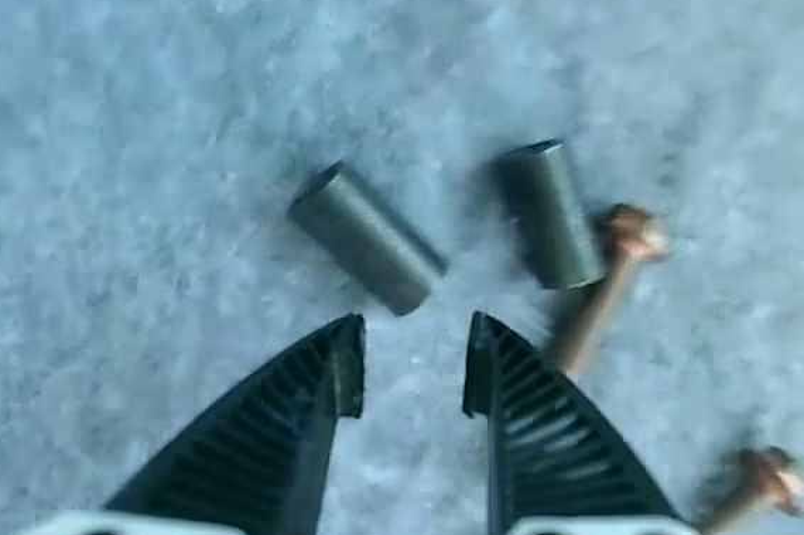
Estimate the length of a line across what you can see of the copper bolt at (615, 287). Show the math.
Physical size: about 4.4 cm
Endpoints: (577, 373), (648, 214)
Apparent size = sqrt((648 - 577)^2 + (373 - 214)^2) = 174 px
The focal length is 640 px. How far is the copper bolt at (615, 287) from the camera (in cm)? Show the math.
Distance from the camera = focal length * physical size / apparent size = 640 * 4.4 / 174 = 16.2 cm
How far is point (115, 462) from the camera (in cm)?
13.6
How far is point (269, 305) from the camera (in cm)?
14.4
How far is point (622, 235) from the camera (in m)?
0.159
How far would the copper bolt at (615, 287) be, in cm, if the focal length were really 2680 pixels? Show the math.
Distance from the camera = focal length * physical size / apparent size = 2680 * 4.4 / 174 = 67.8 cm
